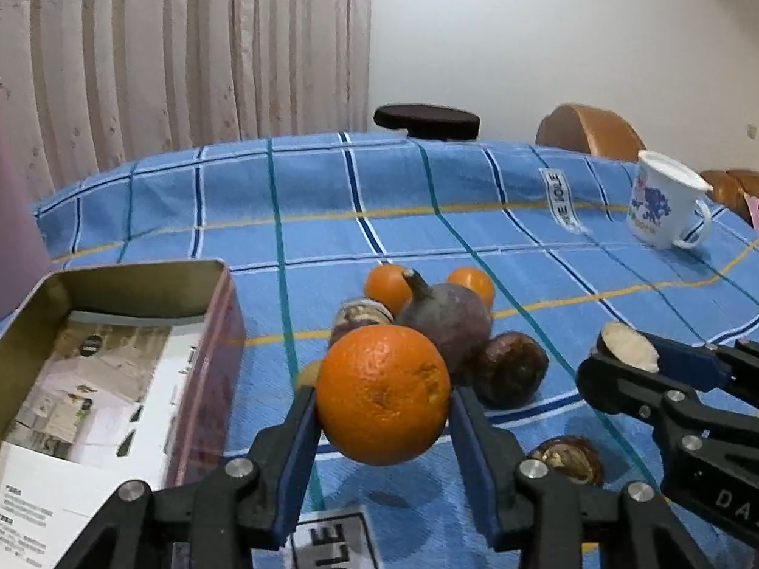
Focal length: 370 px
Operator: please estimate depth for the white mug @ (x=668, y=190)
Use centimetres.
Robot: 31.4
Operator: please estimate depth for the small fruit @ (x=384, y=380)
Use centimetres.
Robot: 10.3
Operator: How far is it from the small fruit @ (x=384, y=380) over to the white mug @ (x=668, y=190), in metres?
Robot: 0.409
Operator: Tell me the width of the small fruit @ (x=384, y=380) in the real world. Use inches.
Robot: 1.6
